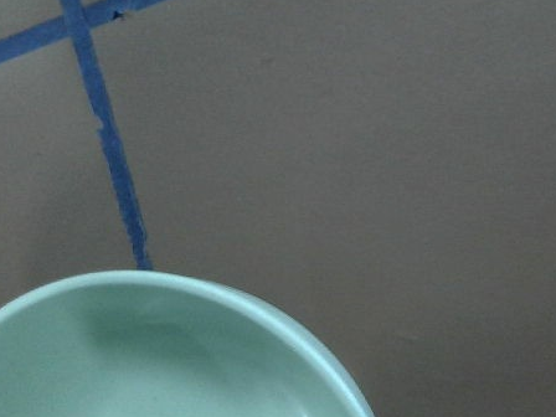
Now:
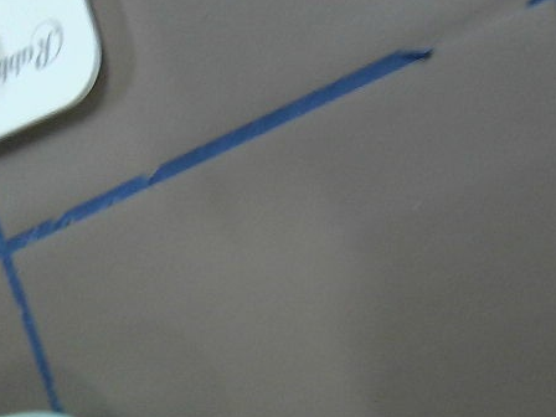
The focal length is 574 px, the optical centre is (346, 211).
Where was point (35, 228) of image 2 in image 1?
out of view
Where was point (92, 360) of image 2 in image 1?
[212, 208]
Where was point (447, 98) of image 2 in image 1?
out of view
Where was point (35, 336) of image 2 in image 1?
[119, 165]
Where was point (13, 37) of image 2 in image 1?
out of view
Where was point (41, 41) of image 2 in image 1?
out of view
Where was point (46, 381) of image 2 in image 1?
[131, 235]
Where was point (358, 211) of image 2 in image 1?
out of view
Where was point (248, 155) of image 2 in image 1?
out of view
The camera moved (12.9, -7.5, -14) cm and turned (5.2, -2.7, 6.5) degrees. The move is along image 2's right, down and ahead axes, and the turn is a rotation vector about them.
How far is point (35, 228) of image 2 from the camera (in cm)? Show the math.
In image 1: out of view, so can't triangulate
Estimated depth ≈ 39.9 cm
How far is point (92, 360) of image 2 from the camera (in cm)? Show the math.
In image 1: (212, 208)
Lens distortion: small
Corrected for the turn = (212, 208) rotated by (-5.2, 2.7, -6.5) degrees = (243, 274)
Parallax in x = 243 − 92 = 151 px
Pixels from centre = 243 − 346 = -103 px
Depth = (focal length × move right − pixels from centre × move ahead) / parallax = (574 × 12.9 − (-103) × (-14)) / 151 = (7404.6 − 1442) / 151 = 5962.6 / 151 = 39.5 cm
